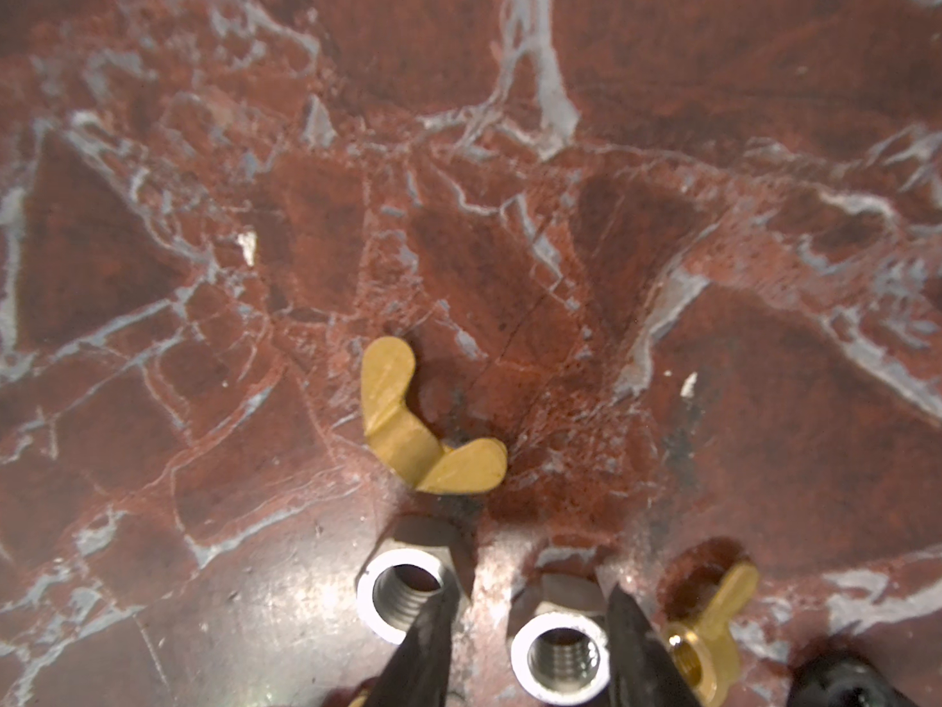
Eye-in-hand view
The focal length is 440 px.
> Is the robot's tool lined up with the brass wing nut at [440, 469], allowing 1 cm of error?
No.
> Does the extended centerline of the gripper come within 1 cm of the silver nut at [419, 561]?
No.
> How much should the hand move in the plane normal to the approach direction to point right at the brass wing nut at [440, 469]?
Left 1.7 cm, then up 2.6 cm.
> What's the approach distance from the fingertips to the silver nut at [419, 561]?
About 0.6 cm.
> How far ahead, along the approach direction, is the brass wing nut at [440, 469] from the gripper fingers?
About 1.4 cm.
